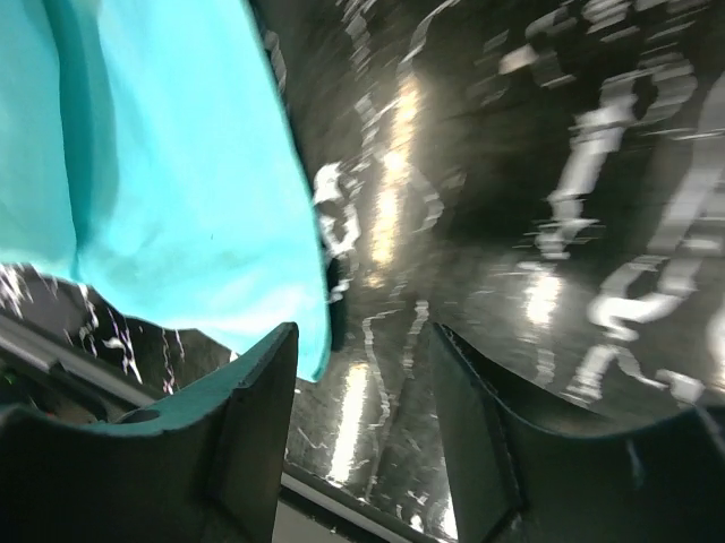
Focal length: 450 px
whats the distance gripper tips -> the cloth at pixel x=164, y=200 15.8 cm
